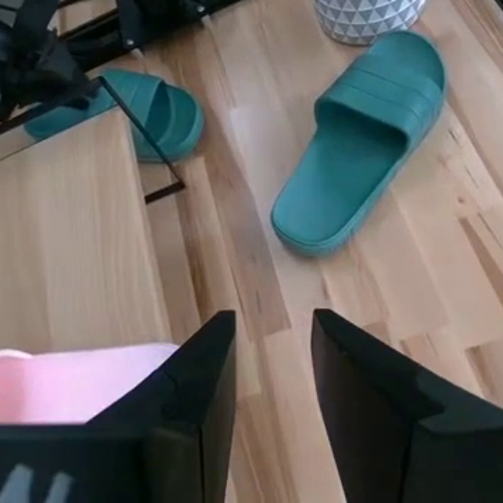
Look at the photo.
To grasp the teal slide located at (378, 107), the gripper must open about 10.4 centimetres.
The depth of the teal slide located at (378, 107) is 43.6 centimetres.
